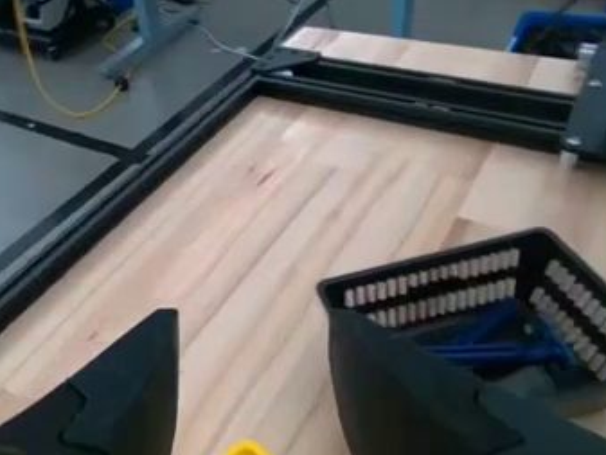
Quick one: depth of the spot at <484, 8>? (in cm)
roughly 284.6 cm
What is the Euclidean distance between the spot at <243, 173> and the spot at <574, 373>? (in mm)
roughly 305 mm
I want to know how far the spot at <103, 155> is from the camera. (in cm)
roughly 212.3 cm
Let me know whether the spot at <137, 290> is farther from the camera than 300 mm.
yes
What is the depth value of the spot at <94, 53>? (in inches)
roughly 111.4 in
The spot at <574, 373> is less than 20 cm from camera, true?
no
